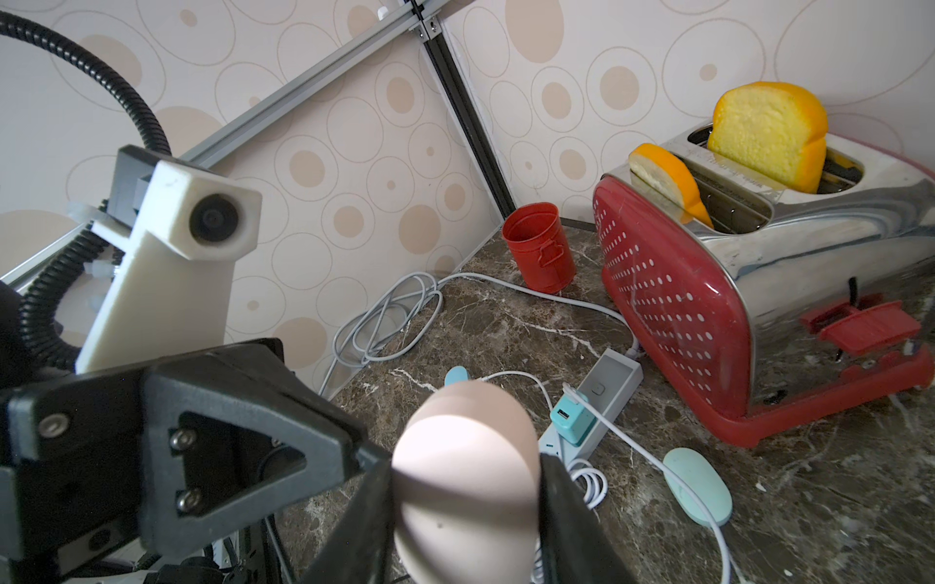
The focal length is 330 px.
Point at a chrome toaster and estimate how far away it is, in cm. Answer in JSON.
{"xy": [777, 311], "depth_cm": 22.7}
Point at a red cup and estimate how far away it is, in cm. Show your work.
Position in the image: (537, 215)
Edge pixels: (525, 205), (551, 293)
Apparent span = √((551 − 525)² + (293 − 205)²) = 92 px
Physical span ≈ 14.6 cm
Depth = focal length × physical span ÷ apparent span = 330 × 14.6 ÷ 92 = 52.4 cm
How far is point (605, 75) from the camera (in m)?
0.466
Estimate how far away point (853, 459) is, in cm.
27.6
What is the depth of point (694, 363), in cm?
30.0
